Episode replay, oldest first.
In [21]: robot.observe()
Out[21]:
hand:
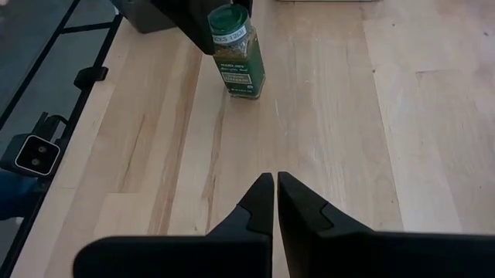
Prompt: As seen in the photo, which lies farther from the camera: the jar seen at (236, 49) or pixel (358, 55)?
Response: Pixel (358, 55).

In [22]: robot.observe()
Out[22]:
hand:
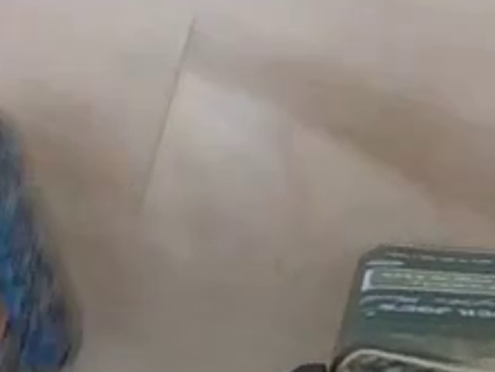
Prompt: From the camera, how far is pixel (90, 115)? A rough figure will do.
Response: 17 cm.

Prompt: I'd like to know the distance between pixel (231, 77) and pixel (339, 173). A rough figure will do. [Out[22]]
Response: 3 cm.

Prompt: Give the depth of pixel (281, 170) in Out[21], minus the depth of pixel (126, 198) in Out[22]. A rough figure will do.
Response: 10 cm.

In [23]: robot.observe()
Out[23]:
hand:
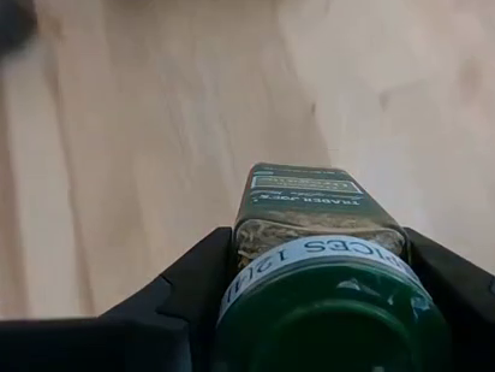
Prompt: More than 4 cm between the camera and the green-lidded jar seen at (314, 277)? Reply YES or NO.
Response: YES.

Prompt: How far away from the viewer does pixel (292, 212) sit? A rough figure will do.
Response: 9 cm.

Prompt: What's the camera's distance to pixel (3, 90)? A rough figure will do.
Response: 34 cm.

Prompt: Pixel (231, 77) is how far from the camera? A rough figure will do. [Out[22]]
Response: 16 cm.

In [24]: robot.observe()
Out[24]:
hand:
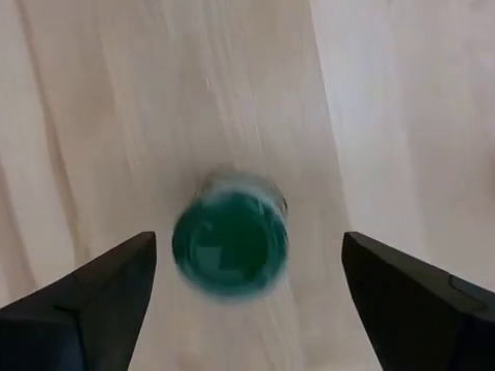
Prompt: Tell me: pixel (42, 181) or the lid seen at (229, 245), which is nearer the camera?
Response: The lid seen at (229, 245).

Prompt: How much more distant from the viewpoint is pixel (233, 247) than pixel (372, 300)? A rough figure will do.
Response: 3 cm.

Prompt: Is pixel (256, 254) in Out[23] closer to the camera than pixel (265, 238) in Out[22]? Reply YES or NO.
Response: YES.

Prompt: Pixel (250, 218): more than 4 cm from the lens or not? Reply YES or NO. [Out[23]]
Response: YES.

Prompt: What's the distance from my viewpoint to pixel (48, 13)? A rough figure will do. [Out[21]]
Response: 228 cm.

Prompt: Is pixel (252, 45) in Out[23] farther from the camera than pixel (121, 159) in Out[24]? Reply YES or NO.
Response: YES.

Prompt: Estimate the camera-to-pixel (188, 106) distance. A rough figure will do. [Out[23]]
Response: 30 cm.

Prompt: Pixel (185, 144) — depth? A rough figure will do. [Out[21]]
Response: 32 cm.

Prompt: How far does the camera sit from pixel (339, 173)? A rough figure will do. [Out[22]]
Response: 16 cm.

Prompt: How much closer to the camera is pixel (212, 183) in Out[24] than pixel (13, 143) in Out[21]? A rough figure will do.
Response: 8 cm.

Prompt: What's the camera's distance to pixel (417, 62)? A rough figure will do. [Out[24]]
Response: 22 cm.

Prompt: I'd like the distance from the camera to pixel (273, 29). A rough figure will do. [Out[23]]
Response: 30 cm.

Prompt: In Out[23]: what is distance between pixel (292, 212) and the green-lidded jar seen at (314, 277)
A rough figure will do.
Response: 3 cm.

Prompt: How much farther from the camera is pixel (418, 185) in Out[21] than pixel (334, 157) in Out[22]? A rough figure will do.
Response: 8 cm.

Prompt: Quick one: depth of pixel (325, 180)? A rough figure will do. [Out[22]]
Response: 16 cm.

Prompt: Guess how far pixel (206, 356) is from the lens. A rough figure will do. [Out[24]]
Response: 24 cm.

